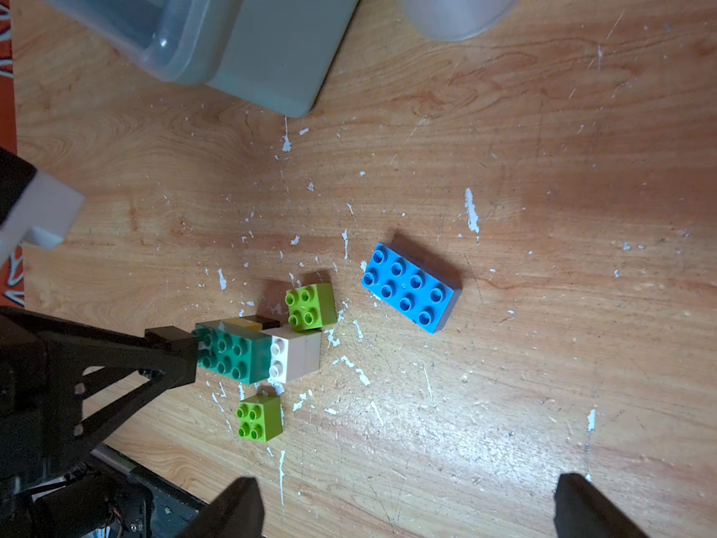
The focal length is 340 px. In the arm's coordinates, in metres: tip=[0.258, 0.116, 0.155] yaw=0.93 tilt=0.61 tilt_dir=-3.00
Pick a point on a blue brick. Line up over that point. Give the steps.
Blue brick: at (416, 294)
Spot straight below the gripper: (507, 374)
Offset right in the image ≈ -0.054 m
Offset up in the image ≈ 0.048 m
Image right, in the arm's axes = (cos(yaw), sin(yaw)) = (cos(0.93), sin(0.93)) = (0.598, 0.802)
Image up, in the arm's axes = (-sin(yaw), cos(yaw)) = (-0.802, 0.598)
Move = offset right × image right + offset up × image up = -0.054 × (0.598, 0.802) + 0.048 × (-0.802, 0.598) = (-0.071, -0.015) m
New position = tip + move = (0.258, 0.116) + (-0.071, -0.015) = (0.187, 0.101) m
Distance to move = √((-0.071)² + (-0.015)²) = 0.073 m
Lined up before the move (within 0.02 m)? 0.073 ≥ 0.02, so no
